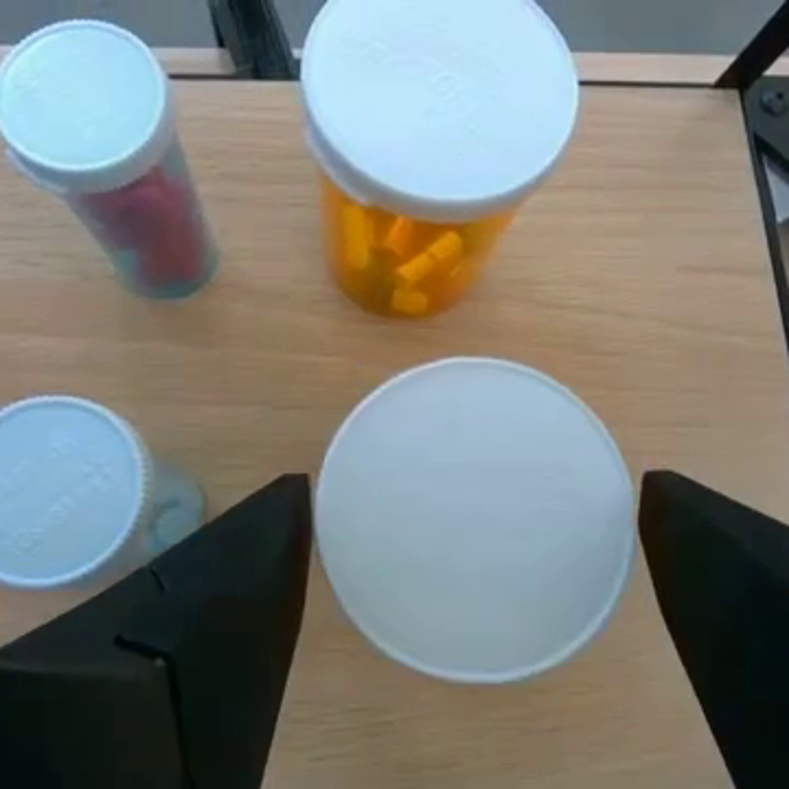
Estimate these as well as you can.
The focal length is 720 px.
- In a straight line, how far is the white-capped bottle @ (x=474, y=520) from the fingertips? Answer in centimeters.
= 1.6
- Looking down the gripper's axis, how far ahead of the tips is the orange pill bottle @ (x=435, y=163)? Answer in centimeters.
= 2.0
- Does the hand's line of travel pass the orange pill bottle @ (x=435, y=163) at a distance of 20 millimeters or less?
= No.
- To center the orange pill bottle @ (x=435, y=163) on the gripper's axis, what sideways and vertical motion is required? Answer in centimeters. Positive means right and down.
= (-0.9, -5.0)
